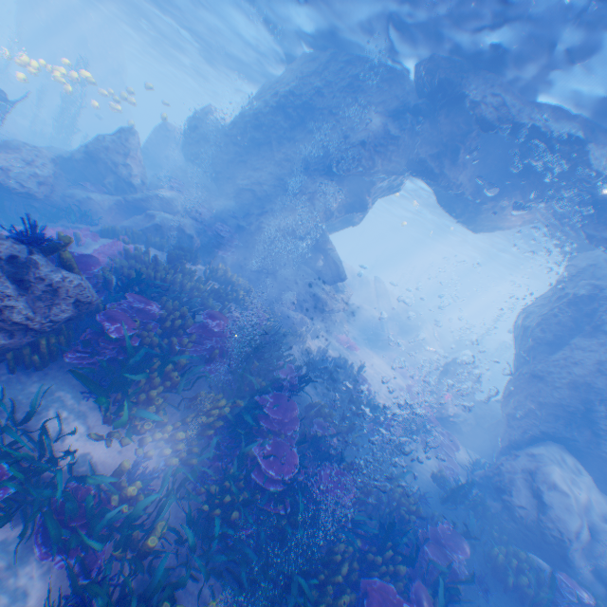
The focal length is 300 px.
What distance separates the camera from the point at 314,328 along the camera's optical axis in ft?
56.2

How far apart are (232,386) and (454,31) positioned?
12402 mm

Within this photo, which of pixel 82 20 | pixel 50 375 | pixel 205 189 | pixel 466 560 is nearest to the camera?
pixel 50 375

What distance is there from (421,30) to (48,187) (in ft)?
48.5

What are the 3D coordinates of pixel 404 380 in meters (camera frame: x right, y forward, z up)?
(7.19, 21.61, -5.50)

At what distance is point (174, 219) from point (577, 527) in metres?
17.5

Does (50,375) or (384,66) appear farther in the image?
(384,66)

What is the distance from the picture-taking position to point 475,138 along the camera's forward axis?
11906 mm

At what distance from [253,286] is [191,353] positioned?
28.5 ft

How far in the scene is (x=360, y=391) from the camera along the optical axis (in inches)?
547

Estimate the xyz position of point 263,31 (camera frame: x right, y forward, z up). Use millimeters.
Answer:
(-2137, 16094, 14409)

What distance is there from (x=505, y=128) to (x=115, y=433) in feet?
45.2

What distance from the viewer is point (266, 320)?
1086cm

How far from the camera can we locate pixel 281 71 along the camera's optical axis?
1588cm

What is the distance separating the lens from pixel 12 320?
15.0 ft

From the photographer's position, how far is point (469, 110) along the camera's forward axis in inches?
416

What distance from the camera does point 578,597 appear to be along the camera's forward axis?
7.29 metres

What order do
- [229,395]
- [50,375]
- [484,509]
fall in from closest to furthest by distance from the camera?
1. [50,375]
2. [229,395]
3. [484,509]

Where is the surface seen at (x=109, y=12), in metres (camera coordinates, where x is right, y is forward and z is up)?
(-19.05, 29.81, 28.55)

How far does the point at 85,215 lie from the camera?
43.0 ft

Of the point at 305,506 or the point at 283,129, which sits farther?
the point at 283,129

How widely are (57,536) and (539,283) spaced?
49.5 m

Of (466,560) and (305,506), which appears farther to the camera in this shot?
(466,560)
